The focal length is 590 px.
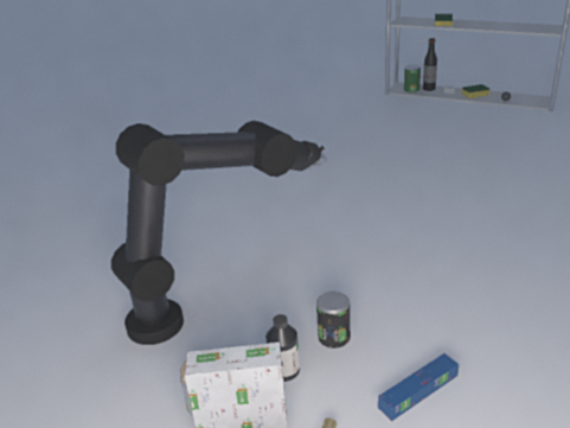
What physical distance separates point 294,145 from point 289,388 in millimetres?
524

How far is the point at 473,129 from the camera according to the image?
227.3 cm

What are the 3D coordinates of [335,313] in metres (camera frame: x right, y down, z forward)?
(0.109, 0.212, 1.255)

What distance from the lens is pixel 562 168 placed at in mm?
1952

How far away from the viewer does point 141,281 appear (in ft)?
4.191

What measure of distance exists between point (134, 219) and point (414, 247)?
775 mm

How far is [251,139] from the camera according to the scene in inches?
50.88

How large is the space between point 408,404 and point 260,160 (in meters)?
0.587

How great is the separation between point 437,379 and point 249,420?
38.4 cm

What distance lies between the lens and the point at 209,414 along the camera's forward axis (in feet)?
3.503

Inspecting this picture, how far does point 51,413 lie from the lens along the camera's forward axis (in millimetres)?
1222

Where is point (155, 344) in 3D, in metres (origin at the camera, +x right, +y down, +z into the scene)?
(-0.294, 0.297, 1.365)

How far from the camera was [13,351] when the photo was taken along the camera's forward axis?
1386mm

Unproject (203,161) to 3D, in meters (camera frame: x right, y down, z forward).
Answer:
(-0.172, -0.111, 1.251)

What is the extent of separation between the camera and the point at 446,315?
4.511 feet

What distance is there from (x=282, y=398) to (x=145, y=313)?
439mm

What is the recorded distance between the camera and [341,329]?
4.206 feet
